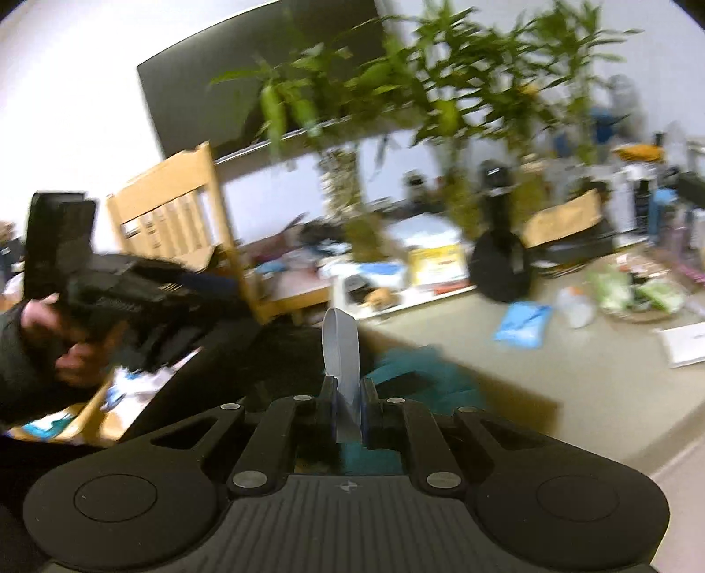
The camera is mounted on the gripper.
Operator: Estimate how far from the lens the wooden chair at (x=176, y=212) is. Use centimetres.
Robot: Looks like 81.2 centimetres.
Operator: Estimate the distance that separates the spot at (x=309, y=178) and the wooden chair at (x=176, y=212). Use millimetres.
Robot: Approximately 577 millimetres.
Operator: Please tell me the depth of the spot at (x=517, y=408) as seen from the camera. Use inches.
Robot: I'd say 9.7 inches.
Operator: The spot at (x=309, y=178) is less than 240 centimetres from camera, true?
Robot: yes
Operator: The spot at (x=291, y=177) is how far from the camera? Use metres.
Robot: About 1.217 metres from the camera.
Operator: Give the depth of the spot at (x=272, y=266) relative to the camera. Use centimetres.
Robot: 119.1 centimetres or so.
